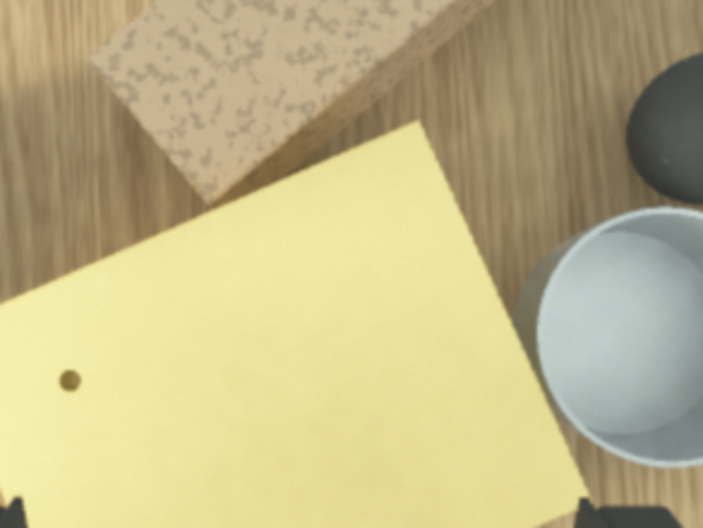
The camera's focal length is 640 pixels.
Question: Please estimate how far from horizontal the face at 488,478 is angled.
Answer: 0 deg

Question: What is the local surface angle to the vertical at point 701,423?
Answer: 5 deg

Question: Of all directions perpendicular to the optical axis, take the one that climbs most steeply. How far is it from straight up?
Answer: 85 deg

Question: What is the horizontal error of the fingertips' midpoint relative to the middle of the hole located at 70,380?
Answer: 5.5 cm

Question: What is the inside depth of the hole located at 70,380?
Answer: 0.7 cm

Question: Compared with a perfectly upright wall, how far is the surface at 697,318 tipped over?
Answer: 90 deg

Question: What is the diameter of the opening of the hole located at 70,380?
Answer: 0.5 cm

